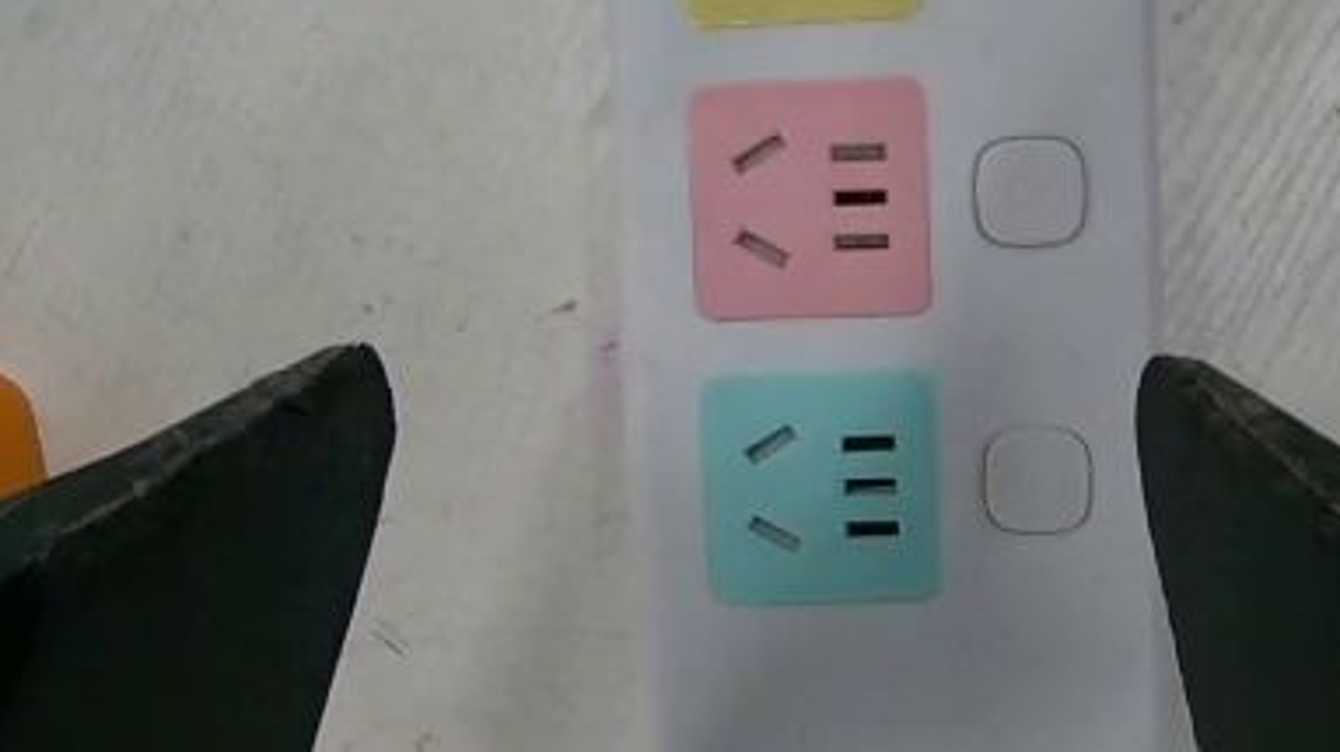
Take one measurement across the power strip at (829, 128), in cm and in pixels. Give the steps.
True span ≈ 7.5 cm
Edges: (621, 134), (1152, 119)
Span in pixels = √((1152 − 621)² + (134 − 119)²) = 531 px
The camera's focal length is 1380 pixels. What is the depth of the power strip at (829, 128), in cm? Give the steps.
Depth = focal length × true span ÷ span in pixels = 1380 × 7.5 ÷ 531 = 19.5 cm
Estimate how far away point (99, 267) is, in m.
0.24
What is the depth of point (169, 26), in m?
0.23
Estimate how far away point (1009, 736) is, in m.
0.20
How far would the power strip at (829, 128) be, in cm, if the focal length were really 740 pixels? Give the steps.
Depth = focal length × true span ÷ span in pixels = 740 × 7.5 ÷ 531 = 10.5 cm
